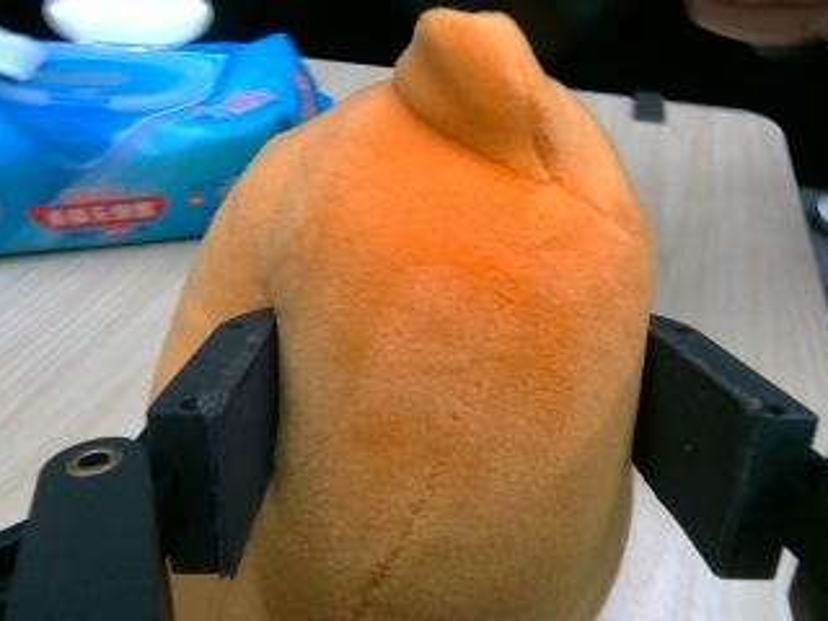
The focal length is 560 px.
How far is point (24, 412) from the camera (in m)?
0.205
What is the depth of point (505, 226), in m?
0.080
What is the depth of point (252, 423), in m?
0.076
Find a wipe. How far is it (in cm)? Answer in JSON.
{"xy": [86, 151], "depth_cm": 24.3}
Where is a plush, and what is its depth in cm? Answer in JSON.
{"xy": [430, 226], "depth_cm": 8.1}
